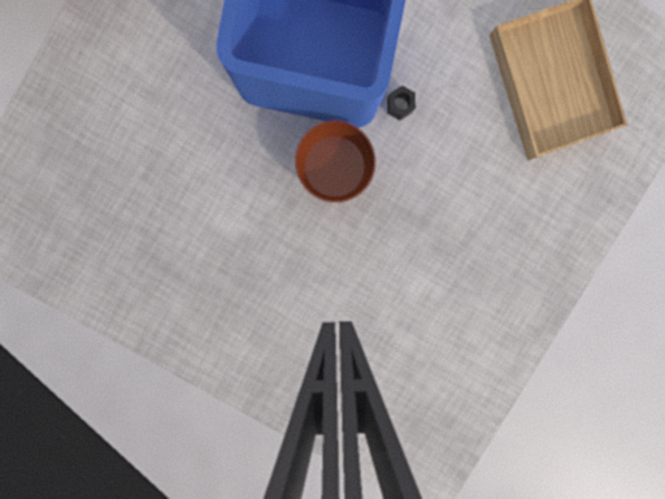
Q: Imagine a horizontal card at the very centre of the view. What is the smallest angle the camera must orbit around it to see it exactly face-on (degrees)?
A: 3
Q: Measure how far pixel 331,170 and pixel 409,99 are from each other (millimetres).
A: 78
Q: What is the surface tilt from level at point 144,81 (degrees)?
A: 0
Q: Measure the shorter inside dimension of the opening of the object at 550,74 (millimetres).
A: 69
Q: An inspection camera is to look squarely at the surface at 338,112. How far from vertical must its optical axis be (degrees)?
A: 90
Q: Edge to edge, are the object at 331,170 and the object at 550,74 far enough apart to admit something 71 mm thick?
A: Yes
